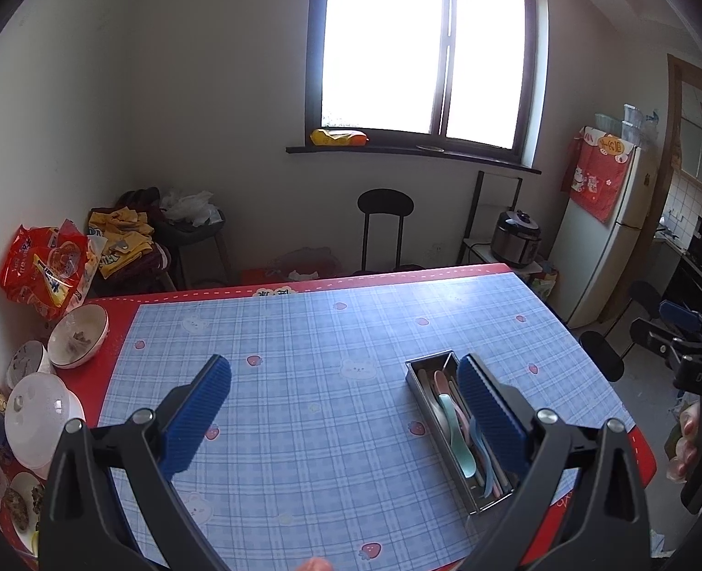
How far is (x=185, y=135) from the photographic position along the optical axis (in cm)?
95.1

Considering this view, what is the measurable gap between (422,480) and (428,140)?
1.52 m

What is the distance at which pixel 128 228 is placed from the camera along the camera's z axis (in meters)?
0.76

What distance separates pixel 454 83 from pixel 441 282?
4.068ft

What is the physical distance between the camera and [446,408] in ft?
1.30

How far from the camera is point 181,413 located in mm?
71

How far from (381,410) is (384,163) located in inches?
45.40

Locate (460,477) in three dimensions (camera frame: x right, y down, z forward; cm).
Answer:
(15.3, 26.6, 30.4)

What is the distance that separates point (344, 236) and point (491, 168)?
0.96m

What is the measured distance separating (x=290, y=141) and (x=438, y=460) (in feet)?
4.06

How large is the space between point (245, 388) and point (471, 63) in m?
1.81

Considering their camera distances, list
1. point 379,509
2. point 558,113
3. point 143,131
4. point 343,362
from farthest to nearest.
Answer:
1. point 558,113
2. point 143,131
3. point 343,362
4. point 379,509

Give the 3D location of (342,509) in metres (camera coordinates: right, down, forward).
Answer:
(-0.010, 0.301, 0.293)

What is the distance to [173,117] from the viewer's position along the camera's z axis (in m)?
0.88

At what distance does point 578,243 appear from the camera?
4.790 ft

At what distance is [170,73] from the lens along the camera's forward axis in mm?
757

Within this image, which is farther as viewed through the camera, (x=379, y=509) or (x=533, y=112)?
(x=533, y=112)

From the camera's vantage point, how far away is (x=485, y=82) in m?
1.22

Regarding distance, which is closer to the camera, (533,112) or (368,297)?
(368,297)

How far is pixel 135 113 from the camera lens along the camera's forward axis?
798 mm

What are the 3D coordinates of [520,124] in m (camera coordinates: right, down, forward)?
(1.126, -1.053, 1.400)

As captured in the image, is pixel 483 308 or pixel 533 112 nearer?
pixel 483 308

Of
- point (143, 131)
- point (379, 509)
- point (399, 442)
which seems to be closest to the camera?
point (379, 509)
